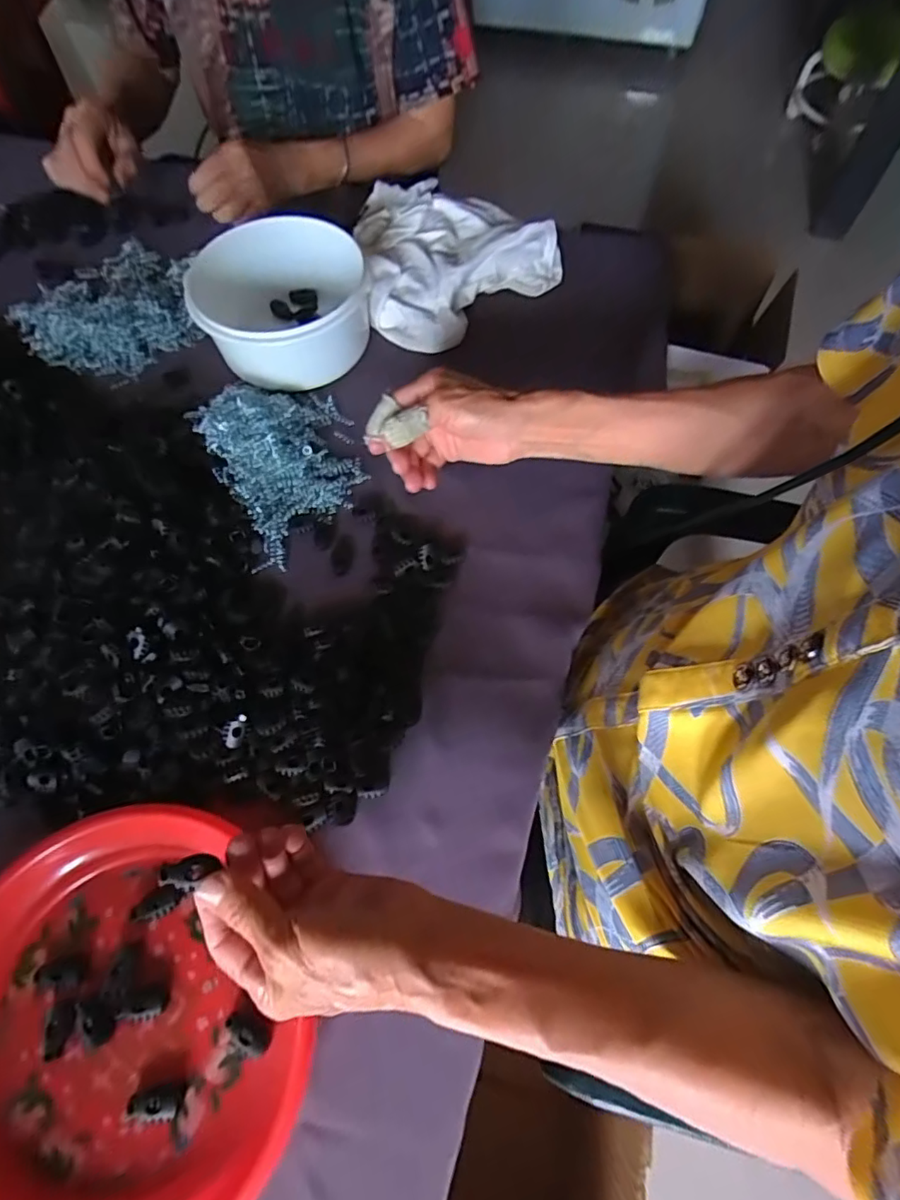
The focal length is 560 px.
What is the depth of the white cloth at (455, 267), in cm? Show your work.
Edge pixels: (365, 268), (563, 268)
Actual span ≈ 21.0 cm
Span in the image = 563 − 365 = 198 px
Depth = focal length × actual span / span in the image = 560 × 21.0 / 198 = 59.4 cm
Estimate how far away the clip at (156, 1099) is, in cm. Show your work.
Edge pixels: (129, 1101), (182, 1101)
Actual span ≈ 2.9 cm
Span in the image = 182 − 129 = 53 px
Depth = focal length × actual span / span in the image = 560 × 2.9 / 53 = 30.6 cm
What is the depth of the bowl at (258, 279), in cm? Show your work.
Edge pixels: (185, 304), (367, 304)
Actual span ≈ 17.4 cm
Span in the image = 367 − 185 = 182 px
Depth = focal length × actual span / span in the image = 560 × 17.4 / 182 = 53.5 cm
